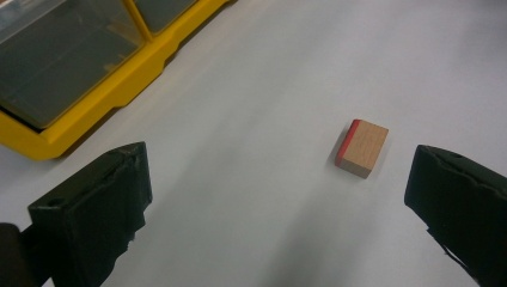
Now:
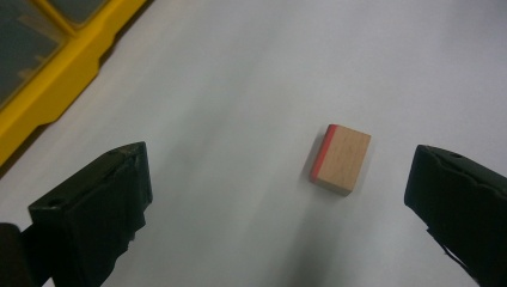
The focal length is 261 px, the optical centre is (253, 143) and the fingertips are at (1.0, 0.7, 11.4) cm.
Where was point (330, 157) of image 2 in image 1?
[354, 144]
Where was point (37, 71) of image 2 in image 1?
[119, 65]
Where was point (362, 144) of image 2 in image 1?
[381, 135]
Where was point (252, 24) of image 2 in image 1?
[293, 40]
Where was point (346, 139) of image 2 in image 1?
[367, 131]
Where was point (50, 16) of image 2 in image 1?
[138, 24]
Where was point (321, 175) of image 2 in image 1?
[345, 156]
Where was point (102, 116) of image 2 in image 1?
[163, 105]
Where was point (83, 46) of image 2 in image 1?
[156, 49]
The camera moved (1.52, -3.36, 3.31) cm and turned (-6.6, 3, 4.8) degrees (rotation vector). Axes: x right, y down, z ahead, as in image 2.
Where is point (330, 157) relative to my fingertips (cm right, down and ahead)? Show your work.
In image 1: (354, 144)
Lens distortion: small
With the camera's turn undone = (354, 144) rotated by (6.6, -3, -4.8) degrees = (338, 106)
Disparity in y = 106 - 157 = -51 px
Pixels from centre = 106 - 143 = -37 px
Depth = (focal length * move down - pixels from centre * move ahead) / disparity = (261 * (-3.36) - (-37) * 3.31) / (-51) = (-876.96 - (-122.47)) / (-51) = -754.49 / (-51) = 14.8 cm
Right of the camera = (x - centre x) * depth / focal length = (330 - 253) * 14.8 / 261 = 4.4 cm
Down from the camera = (y - centre y) * depth / focal length = (157 - 143) * 14.8 / 261 = 0.8 cm
From the fingertips = (right, down, depth) - fingertips = (4.4, 0.8, 14.8) - (1.0, 0.7, 11.4) = (3.4, 0.1, 3.4) cm
Between the fingers? no
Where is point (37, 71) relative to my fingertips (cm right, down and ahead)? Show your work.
In image 1: (119, 65)
Lens distortion: small
With the camera's turn undone = (119, 65) rotated by (6.6, -3, -4.8) degrees = (87, 41)
Disparity in x = 87 - 37 = 50 px
Pixels from centre = 87 - 253 = -166 px
Depth = (focal length * move right - pixels from centre * move ahead) / disparity = (261 * 1.52 - (-166) * 3.31) / 50 = (396.72 - (-549.46)) / 50 = 946.18 / 50 = 18.9 cm
Right of the camera: about -15.9 cm
Down from the camera: about -5.3 cm
From the fingertips = (right, down, depth) - fingertips = (-15.9, -5.3, 18.9) - (1.0, 0.7, 11.4) = (-16.9, -6.0, 7.5) cm
Between the fingers? no
